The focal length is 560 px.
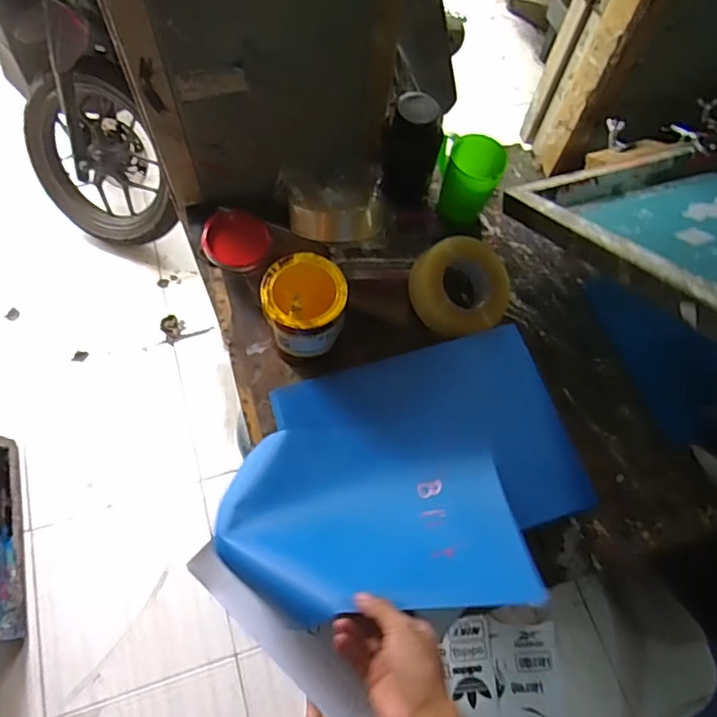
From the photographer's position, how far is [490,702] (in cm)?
121.7

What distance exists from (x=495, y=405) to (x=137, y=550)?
3.196 ft

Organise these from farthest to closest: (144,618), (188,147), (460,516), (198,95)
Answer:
(144,618) → (188,147) → (198,95) → (460,516)

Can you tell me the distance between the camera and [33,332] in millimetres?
1526

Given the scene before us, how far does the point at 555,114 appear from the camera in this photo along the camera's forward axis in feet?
3.673

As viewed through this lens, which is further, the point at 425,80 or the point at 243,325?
the point at 425,80

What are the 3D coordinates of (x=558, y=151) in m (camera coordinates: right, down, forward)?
(0.409, -0.423, 1.132)

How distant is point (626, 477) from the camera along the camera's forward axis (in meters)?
0.794

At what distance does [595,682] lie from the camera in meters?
1.248

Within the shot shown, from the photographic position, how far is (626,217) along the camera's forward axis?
832 mm

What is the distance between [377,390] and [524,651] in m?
0.877

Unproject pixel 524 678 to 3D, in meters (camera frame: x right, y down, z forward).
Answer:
(0.370, 0.713, 1.244)

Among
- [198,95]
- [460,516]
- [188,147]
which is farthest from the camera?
[188,147]

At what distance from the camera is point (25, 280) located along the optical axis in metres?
1.624

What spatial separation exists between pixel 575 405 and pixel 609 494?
13.0 centimetres

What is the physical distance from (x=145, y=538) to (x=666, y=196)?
4.178 ft

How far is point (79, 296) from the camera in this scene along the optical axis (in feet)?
5.224

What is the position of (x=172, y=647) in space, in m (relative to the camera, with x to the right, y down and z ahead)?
(-0.408, 0.635, 1.227)

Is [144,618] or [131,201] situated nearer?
[144,618]

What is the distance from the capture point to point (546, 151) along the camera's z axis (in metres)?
1.165

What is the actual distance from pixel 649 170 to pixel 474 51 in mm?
1502

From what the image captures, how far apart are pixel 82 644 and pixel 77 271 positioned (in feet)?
3.229

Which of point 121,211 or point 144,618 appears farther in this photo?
point 121,211
